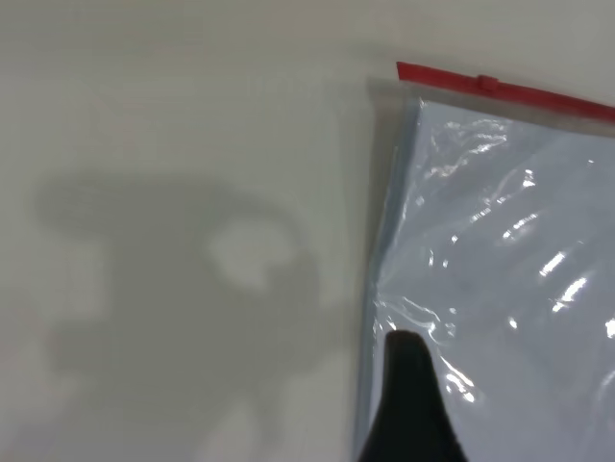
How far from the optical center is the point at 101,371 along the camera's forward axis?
0.29 meters

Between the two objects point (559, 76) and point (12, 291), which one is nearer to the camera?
point (12, 291)

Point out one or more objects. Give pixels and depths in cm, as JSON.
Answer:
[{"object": "zipper", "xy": [538, 93], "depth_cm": 35.7}]

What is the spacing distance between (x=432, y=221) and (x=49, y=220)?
20.3 cm

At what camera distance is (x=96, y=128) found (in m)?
0.30

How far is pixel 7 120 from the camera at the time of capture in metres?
0.29

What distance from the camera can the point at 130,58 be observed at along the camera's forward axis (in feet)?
0.99

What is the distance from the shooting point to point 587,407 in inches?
14.13

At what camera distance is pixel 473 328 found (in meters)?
0.34

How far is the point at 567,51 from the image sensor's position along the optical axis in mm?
367

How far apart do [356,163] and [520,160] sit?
0.10 metres

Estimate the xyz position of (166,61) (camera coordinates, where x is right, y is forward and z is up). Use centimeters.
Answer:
(-7.6, 30.7, 9.2)

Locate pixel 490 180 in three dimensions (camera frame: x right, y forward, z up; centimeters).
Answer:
(10.3, 34.6, 3.4)

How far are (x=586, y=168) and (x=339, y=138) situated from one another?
15.5cm

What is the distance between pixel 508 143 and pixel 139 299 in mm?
225

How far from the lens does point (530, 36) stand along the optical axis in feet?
1.19
